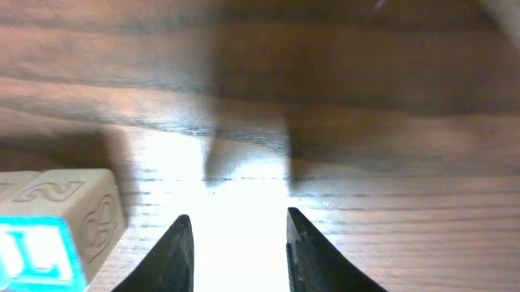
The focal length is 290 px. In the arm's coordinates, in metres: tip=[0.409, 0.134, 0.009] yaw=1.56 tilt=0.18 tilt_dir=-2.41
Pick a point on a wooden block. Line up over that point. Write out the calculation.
Wooden block: pixel (56, 226)
Where the gripper would land: (235, 205)
Gap right in the picture ≈ -0.050 m
Gap up in the picture ≈ 0.008 m, after correcting for the viewing angle (in raw pixels, the point is below the landing spot)
Picture right, in the arm's axes = (cos(yaw), sin(yaw)) = (cos(1.56), sin(1.56)) = (0.011, 1.000)
Picture up, in the arm's axes = (-sin(yaw), cos(yaw)) = (-1.000, 0.011)
Move = gap right · picture right + gap up · picture up = -0.050 · (0.011, 1.000) + 0.008 · (-1.000, 0.011) = (-0.009, -0.050) m
Goal = tip + move = (0.409, 0.134) + (-0.009, -0.050) = (0.400, 0.084) m
Distance to move = √((-0.009)² + (-0.050)²) = 0.051 m
Lined up before moving (within 0.02 m)? 0.051 ≥ 0.02, so no
